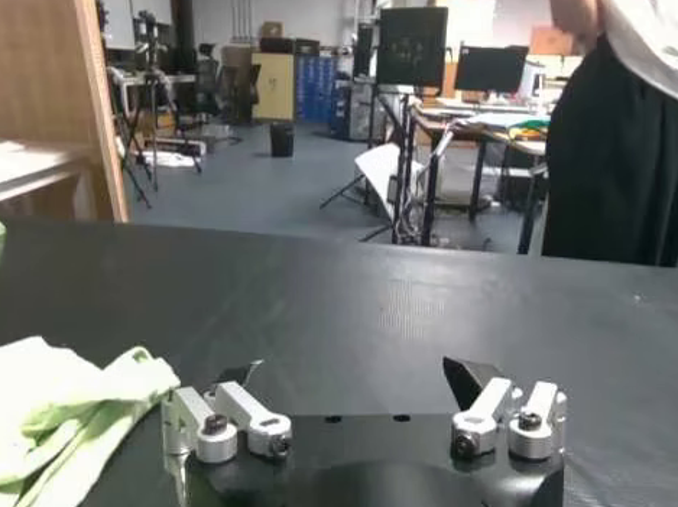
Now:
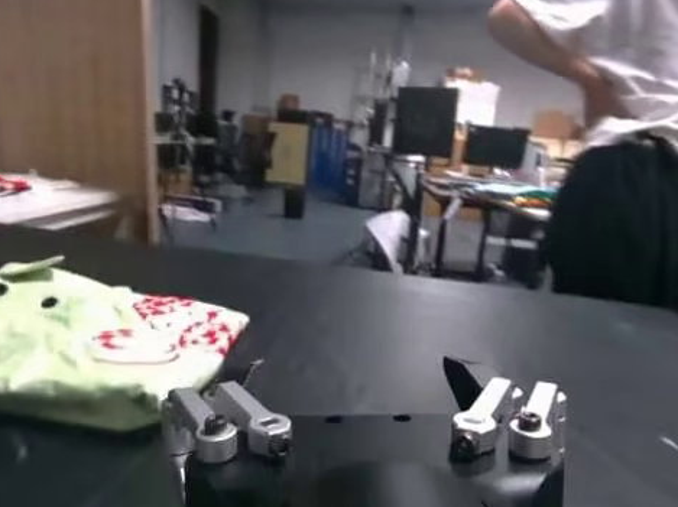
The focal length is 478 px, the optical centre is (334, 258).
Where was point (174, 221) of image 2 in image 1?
[156, 168]
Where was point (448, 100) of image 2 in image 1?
[436, 22]
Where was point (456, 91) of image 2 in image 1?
[444, 11]
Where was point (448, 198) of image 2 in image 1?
[440, 131]
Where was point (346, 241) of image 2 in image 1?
[337, 179]
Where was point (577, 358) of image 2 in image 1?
[576, 355]
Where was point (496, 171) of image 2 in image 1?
[491, 95]
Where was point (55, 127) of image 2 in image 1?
out of view
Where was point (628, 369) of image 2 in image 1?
[637, 366]
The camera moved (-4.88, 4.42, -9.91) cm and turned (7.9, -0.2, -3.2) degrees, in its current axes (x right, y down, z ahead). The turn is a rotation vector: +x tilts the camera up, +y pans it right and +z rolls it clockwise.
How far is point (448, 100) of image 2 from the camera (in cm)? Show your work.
In image 1: (436, 22)
Lens distortion: small
With the camera's turn undone = (436, 22) rotated by (-7.9, 0.2, 3.2) degrees = (443, 105)
Parallax in x = 443 - 448 = -5 px, too small to triangulate
Estimated depth ~ 217.5 cm
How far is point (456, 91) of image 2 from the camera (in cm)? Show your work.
In image 1: (444, 11)
Lens distortion: small
With the camera's turn undone = (444, 11) rotated by (-7.9, 0.2, 3.2) degrees = (450, 95)
Parallax in x = 450 - 456 = -6 px, too small to triangulate
Estimated depth ~ 216.5 cm
